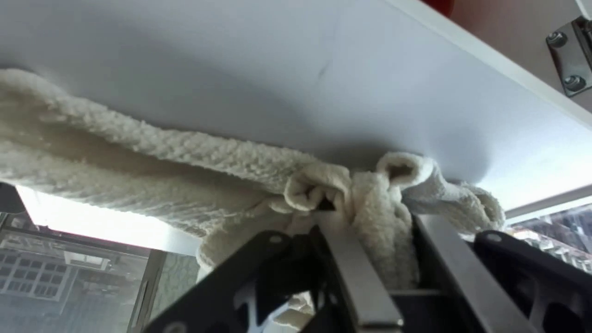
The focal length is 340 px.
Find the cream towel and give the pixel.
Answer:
[244,159]

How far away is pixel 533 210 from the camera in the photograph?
0.564ft

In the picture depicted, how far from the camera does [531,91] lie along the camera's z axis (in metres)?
0.11
